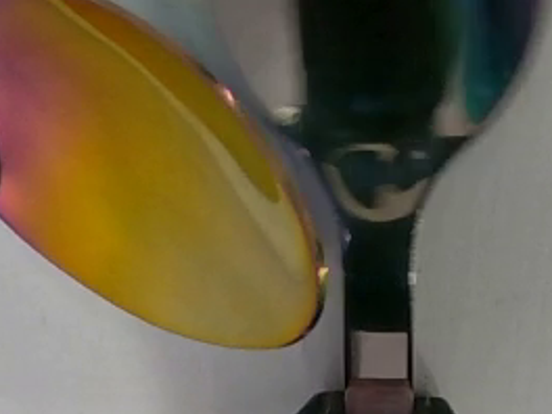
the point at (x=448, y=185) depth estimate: 12 centimeters.
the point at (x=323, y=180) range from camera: 11 centimeters.
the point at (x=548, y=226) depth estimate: 12 centimeters.
